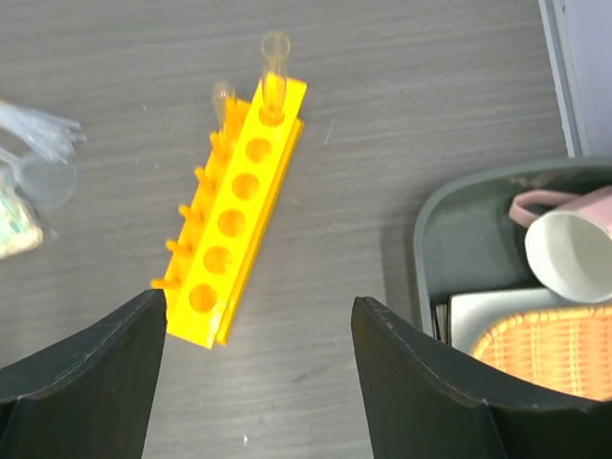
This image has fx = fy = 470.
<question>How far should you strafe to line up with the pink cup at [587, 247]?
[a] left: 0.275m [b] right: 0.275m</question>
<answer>b</answer>
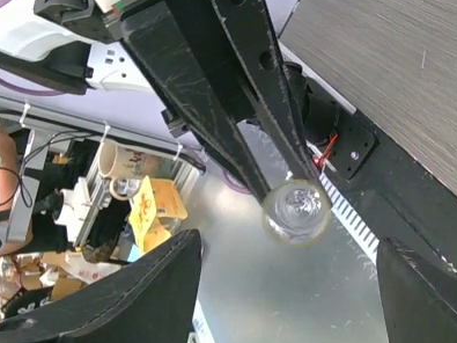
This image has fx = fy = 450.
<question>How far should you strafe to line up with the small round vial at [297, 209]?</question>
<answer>Right: 0.004m.</answer>
